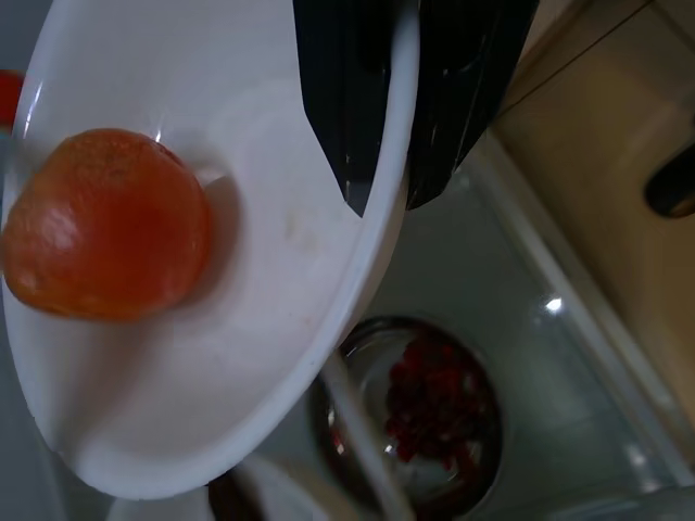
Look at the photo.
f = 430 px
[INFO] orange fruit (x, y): [104, 225]
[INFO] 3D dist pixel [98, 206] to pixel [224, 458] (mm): 81
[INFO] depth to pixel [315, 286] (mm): 120
